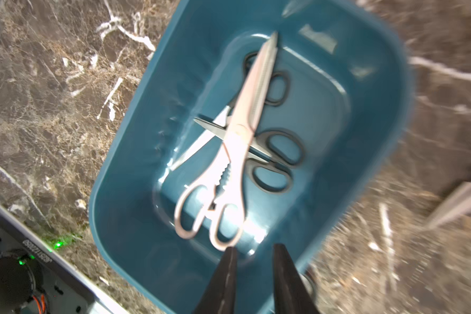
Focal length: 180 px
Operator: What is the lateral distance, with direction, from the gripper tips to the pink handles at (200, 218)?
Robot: 2.2 inches left, approximately.
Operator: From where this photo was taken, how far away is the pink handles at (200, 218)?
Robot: It's 7.4 inches away.
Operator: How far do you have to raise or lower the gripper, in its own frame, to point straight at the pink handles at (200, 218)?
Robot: It's 2.0 inches down in the gripper's frame.
